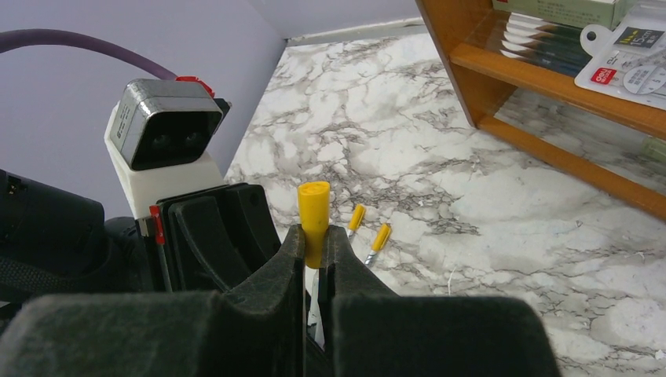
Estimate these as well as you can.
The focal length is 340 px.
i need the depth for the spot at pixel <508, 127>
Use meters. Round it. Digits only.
0.43

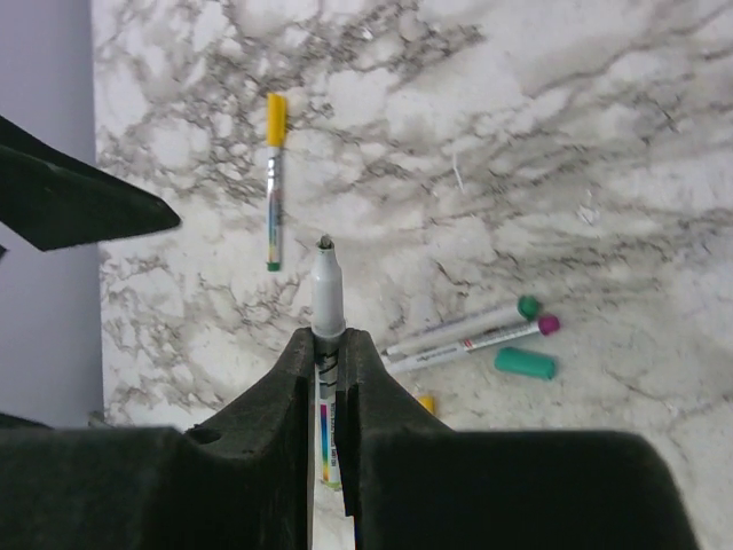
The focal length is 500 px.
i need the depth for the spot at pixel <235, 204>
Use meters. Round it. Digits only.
0.44

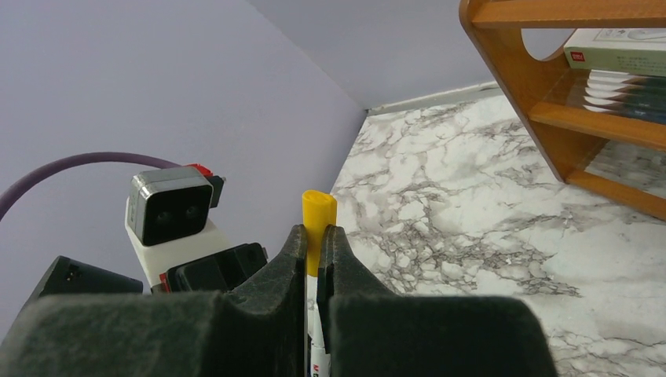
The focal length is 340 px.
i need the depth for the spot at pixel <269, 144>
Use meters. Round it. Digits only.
0.79

